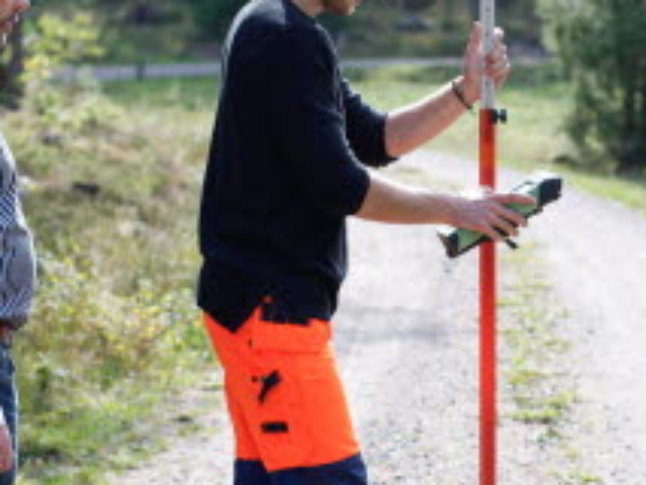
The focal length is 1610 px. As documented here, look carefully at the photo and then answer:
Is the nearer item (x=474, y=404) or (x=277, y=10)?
(x=277, y=10)

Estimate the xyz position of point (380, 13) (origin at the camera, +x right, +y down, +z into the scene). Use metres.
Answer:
(2.01, -7.87, 55.95)

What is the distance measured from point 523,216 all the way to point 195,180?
15.2 metres

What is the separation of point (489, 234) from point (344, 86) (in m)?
0.71

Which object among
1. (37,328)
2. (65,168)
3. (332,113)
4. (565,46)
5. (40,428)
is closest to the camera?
(332,113)

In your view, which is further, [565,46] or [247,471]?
[565,46]

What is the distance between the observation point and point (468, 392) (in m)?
10.3

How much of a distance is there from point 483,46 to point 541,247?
12.0 meters

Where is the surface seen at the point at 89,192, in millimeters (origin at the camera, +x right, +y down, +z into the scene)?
(-2405, -510, 16779)

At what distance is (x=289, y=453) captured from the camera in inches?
177

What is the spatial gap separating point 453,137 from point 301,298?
2658 centimetres

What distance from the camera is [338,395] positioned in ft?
15.0

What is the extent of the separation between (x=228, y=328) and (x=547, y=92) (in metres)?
39.0

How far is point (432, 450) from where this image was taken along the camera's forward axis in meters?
8.87

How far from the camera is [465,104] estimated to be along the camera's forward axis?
196 inches

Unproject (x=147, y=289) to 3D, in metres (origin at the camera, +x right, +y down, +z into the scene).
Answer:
(-1.31, 0.35, 12.07)

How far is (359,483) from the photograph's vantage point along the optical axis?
14.9 feet

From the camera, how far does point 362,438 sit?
29.8ft

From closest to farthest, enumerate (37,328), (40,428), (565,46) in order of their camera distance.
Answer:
(40,428) < (37,328) < (565,46)

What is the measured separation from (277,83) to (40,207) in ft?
37.4

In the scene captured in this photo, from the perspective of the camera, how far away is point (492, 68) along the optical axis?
482 centimetres

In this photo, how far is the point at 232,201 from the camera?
453cm
